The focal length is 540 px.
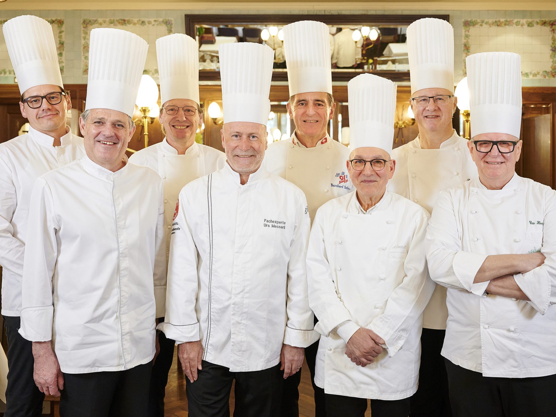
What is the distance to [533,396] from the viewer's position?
5.88ft

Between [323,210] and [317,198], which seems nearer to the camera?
[323,210]

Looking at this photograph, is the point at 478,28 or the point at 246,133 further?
the point at 478,28

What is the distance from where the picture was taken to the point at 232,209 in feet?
6.51

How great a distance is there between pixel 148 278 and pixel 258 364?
1.62ft

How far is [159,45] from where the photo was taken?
2770 mm

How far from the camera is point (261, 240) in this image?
1.96 metres

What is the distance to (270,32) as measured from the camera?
7119 mm

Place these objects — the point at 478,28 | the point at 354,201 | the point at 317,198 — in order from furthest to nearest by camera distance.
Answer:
1. the point at 478,28
2. the point at 317,198
3. the point at 354,201

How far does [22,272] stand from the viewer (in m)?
2.03

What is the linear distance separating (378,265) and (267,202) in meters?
0.47

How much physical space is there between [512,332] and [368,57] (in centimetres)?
607

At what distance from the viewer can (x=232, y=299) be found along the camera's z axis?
6.39 feet

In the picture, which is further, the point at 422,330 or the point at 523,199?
the point at 422,330

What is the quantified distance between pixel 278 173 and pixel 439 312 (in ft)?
3.08

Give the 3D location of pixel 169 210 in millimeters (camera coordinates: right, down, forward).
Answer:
(-483, 9, 2418)

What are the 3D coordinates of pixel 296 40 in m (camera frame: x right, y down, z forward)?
(0.09, -0.83, 2.66)

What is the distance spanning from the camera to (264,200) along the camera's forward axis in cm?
200

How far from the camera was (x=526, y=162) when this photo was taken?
7.59 metres

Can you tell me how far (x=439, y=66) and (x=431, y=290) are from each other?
3.40ft

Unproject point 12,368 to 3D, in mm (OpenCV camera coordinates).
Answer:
(-986, 591, 2034)

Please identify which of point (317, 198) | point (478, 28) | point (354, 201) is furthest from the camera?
point (478, 28)

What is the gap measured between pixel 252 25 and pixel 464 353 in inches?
246
